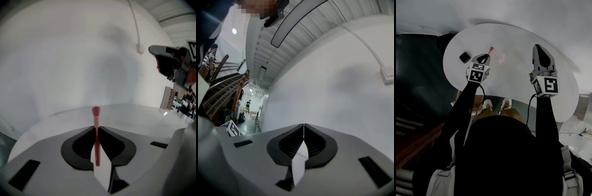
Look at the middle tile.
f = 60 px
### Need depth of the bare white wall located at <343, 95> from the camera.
Looks like 28.9 centimeters.

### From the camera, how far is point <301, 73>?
I'd estimate 78.5 centimeters.

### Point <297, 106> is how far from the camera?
Maybe 64.4 centimeters.

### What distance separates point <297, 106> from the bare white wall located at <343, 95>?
It comes to 46.1 centimeters.

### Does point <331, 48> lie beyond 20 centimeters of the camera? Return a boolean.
true

